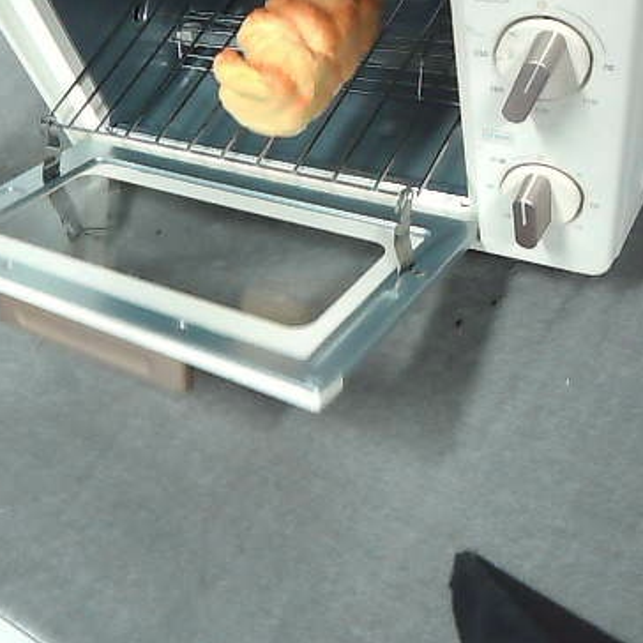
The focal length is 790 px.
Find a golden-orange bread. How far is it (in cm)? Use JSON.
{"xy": [306, 43], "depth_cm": 37.8}
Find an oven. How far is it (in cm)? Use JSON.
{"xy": [509, 113], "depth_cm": 31.4}
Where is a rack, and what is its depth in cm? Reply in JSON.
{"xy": [145, 87], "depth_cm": 55.1}
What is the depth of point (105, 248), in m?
0.56
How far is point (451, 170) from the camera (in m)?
0.45
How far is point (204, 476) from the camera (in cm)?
43.9
